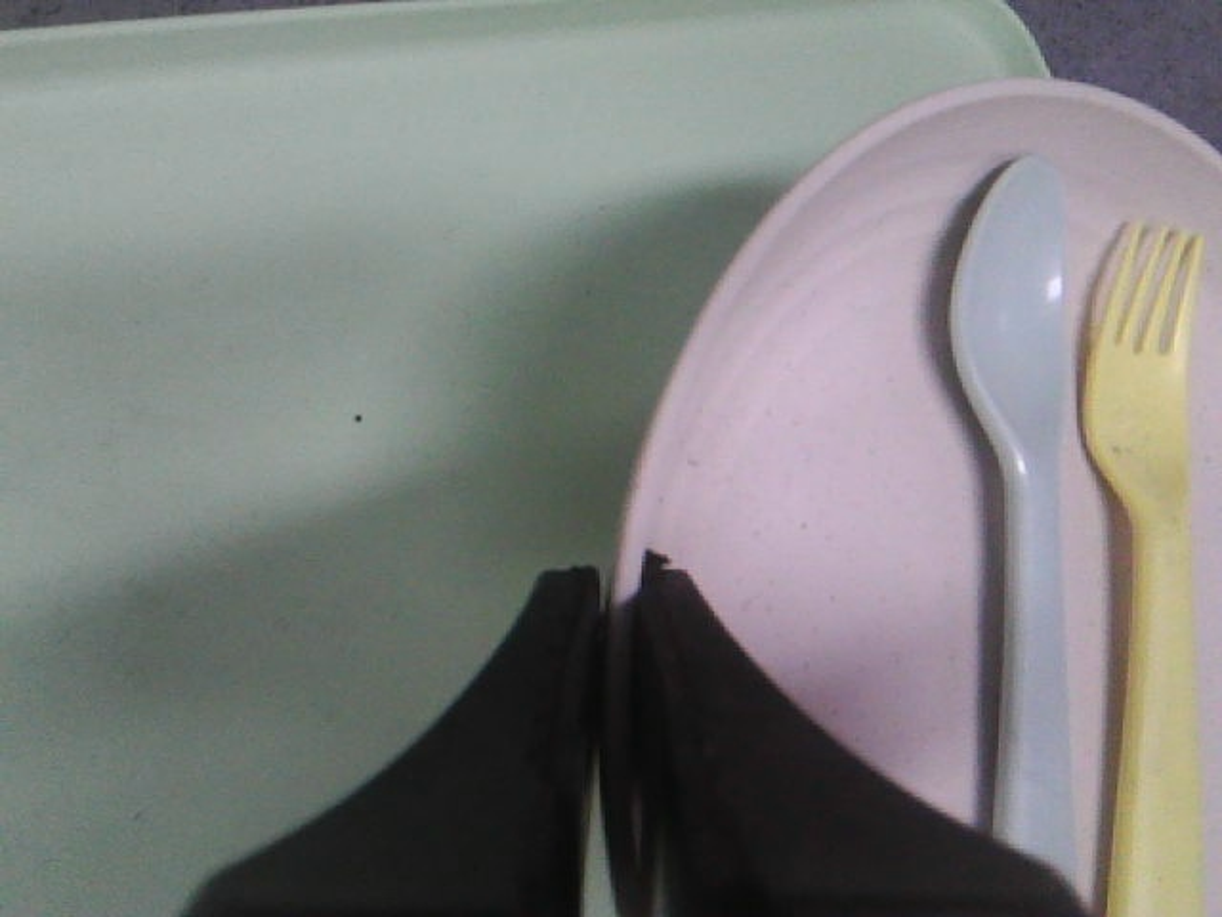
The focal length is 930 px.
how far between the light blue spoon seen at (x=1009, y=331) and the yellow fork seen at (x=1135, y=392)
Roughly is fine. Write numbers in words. Thirty-six millimetres
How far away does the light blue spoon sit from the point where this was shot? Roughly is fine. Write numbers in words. One hundred eighty-five millimetres
